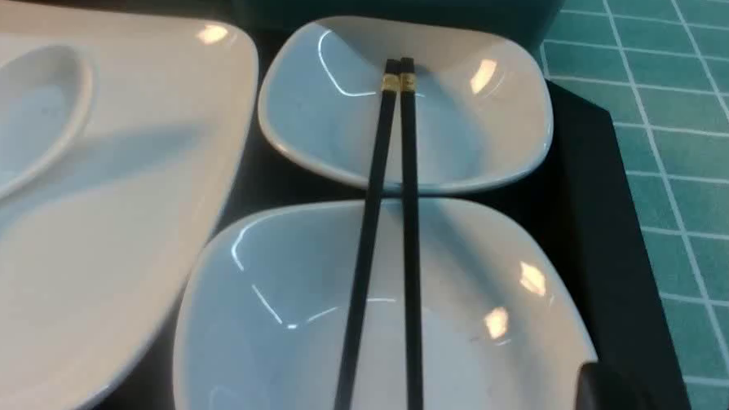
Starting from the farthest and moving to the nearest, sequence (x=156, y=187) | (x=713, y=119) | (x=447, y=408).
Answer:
1. (x=713, y=119)
2. (x=156, y=187)
3. (x=447, y=408)

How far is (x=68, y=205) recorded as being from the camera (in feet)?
1.001

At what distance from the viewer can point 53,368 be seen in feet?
0.805

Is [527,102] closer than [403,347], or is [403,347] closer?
[403,347]

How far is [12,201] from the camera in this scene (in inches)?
11.94

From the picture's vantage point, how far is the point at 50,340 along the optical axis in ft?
0.838

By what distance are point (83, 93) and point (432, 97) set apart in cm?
15.9

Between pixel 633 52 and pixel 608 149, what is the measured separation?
0.154 metres

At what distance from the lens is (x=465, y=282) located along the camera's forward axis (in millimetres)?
271

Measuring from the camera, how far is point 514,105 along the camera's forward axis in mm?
338

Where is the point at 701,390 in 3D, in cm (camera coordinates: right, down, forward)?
(12.2, 6.7, 26.1)

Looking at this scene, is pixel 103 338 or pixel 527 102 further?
pixel 527 102

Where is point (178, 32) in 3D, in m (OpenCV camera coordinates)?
(-0.087, -0.081, 0.358)

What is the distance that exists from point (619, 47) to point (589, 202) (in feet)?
0.630

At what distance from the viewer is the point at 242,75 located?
334 millimetres

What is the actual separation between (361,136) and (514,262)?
122 millimetres

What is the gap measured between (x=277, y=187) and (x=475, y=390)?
0.405 feet

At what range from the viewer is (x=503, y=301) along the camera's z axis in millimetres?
261

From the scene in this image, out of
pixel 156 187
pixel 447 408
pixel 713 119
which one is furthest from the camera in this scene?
pixel 713 119

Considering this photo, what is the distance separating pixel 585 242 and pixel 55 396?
0.184 m

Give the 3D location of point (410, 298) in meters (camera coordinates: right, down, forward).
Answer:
(0.016, 0.032, 0.254)

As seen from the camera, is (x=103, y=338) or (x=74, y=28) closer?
(x=103, y=338)

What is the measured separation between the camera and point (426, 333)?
26.7 cm
